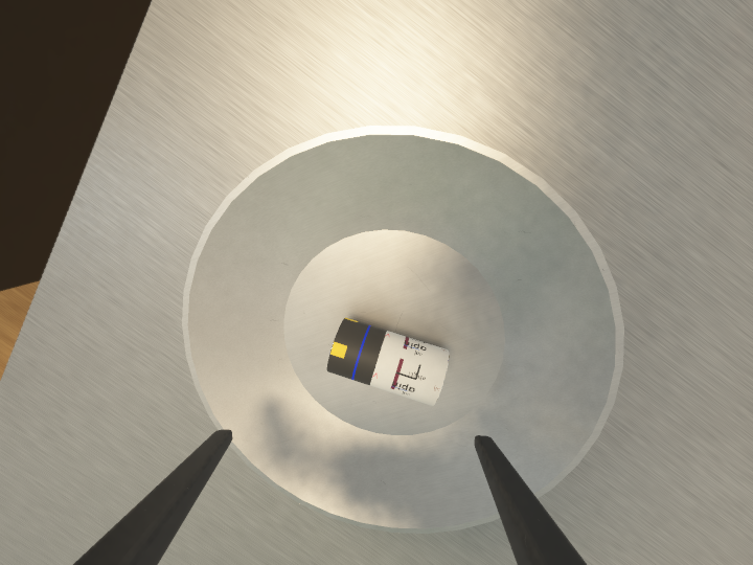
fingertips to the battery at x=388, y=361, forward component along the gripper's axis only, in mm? 13 millimeters
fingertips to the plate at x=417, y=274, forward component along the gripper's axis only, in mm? 34 millimeters
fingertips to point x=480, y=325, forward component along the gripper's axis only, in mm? 31 millimeters
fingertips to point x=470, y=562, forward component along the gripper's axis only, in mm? 47 millimeters
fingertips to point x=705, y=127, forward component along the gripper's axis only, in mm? 17 millimeters
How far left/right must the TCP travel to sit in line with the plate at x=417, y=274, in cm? 2.8 centimeters to the right
